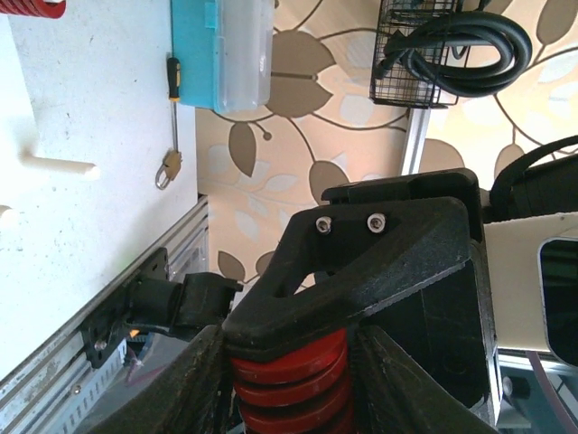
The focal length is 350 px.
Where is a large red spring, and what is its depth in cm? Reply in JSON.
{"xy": [298, 393], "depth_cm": 7.6}
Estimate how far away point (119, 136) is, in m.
0.42
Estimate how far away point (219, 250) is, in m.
0.81
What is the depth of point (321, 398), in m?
0.08
